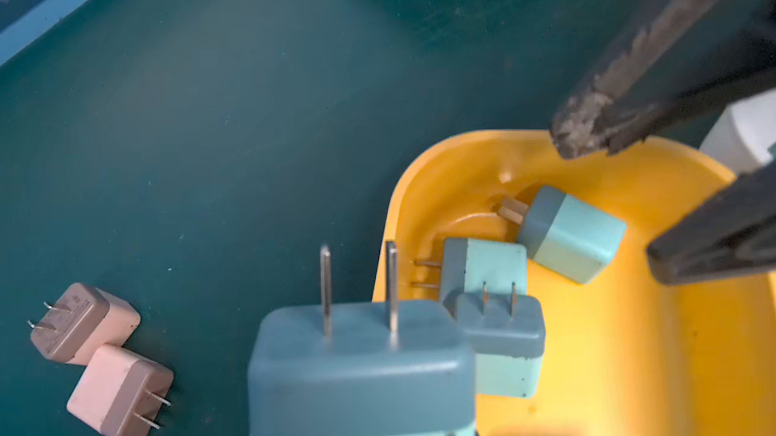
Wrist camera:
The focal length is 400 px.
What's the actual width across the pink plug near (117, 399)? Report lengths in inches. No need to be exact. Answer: 2 inches.
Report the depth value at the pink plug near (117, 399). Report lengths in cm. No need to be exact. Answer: 23 centimeters.
